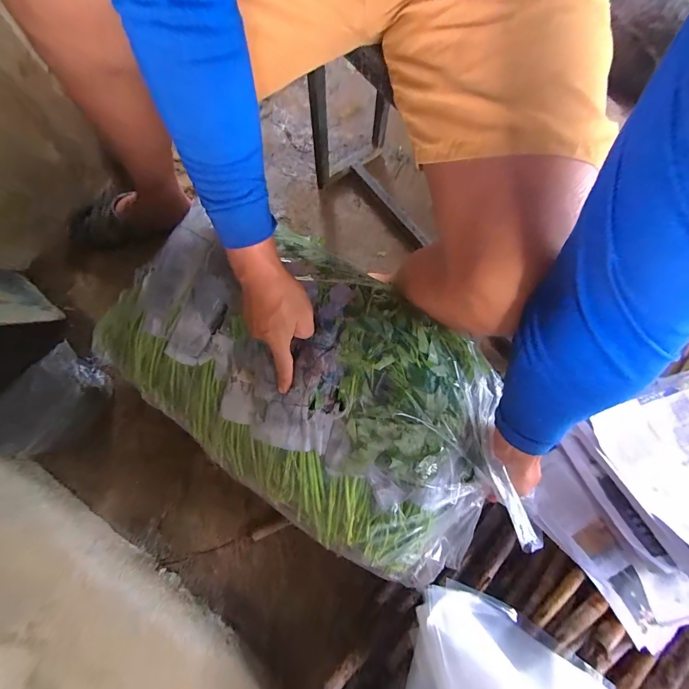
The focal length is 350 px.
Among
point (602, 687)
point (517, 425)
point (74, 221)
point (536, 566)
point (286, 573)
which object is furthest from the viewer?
point (74, 221)

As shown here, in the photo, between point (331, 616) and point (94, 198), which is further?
point (94, 198)

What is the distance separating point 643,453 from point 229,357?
2.328ft

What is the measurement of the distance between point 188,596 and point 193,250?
0.637m

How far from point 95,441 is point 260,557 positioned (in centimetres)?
41.4

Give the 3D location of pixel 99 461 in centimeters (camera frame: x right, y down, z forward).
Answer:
(-50.3, 24.0, 70.8)

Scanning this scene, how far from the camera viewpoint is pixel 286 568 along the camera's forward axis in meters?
0.661

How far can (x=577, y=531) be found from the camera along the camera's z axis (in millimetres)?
553

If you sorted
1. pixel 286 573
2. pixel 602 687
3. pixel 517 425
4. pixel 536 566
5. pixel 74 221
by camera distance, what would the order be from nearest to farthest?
pixel 517 425 < pixel 602 687 < pixel 536 566 < pixel 286 573 < pixel 74 221

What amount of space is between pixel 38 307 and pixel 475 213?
3.043 ft

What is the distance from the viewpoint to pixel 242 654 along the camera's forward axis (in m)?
0.601

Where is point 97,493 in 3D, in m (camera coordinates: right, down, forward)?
(-0.499, 0.301, 0.696)

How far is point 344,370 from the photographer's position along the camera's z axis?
46.3 centimetres

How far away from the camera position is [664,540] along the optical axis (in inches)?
20.15

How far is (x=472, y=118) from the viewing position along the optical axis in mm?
309

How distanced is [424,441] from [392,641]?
0.363 meters

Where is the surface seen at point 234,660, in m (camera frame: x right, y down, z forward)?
(-0.189, 0.545, 0.595)

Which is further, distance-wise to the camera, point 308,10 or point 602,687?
point 602,687

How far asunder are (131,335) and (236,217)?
336 mm

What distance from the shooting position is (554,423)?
0.354m

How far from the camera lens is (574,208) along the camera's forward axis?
279 millimetres

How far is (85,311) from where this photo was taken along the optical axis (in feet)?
2.696
